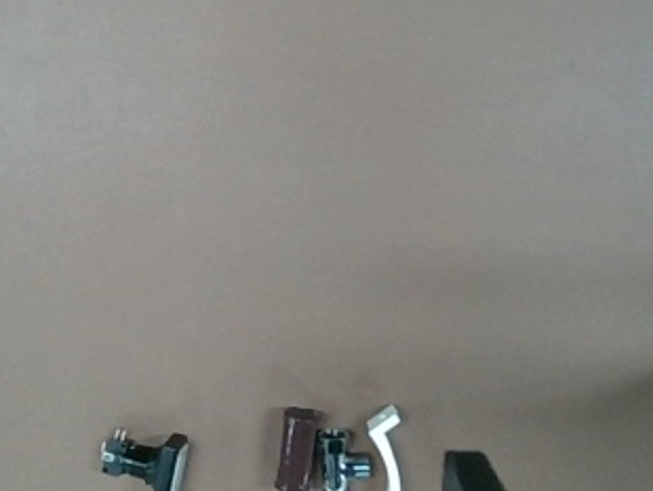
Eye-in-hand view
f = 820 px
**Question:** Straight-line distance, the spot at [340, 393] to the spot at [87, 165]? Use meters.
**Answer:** approximately 0.270 meters

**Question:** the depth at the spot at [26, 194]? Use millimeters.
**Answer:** approximately 625 millimeters

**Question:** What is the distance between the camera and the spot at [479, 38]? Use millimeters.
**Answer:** approximately 645 millimeters

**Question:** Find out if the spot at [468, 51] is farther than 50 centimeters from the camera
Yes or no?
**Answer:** yes

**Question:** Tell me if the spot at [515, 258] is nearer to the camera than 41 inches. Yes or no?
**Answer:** yes

